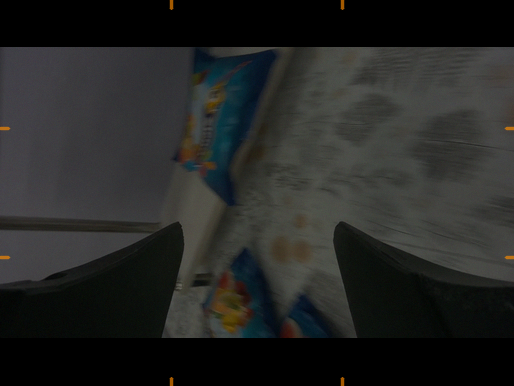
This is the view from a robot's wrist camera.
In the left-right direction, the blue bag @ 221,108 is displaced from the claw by 4.7 centimeters to the left.
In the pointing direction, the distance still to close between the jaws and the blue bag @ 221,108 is 20.9 centimeters.
